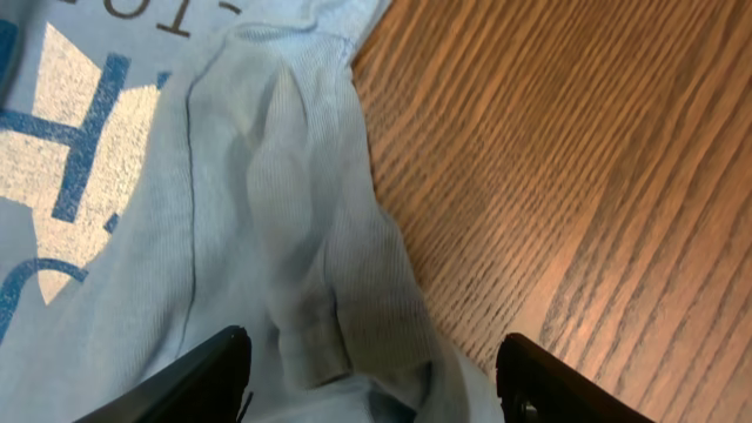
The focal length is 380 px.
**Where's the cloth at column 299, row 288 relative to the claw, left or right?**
left

